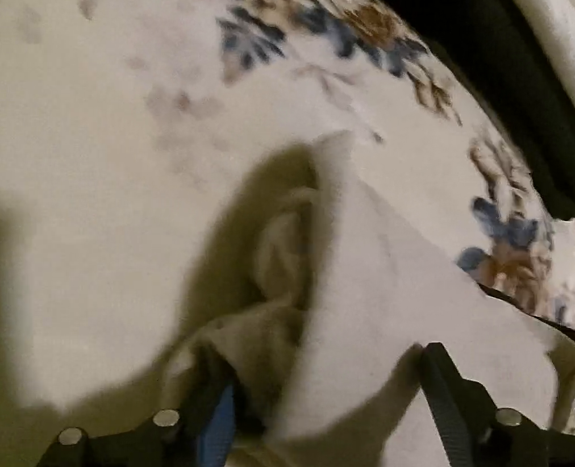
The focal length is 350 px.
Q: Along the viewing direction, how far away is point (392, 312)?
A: about 11.6 centimetres
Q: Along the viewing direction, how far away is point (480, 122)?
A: about 27.7 centimetres
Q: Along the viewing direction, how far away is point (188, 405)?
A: about 8.4 centimetres
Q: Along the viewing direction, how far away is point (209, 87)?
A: about 14.0 centimetres
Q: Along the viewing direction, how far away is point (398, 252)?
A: about 13.0 centimetres
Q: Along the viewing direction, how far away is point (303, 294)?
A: about 10.9 centimetres
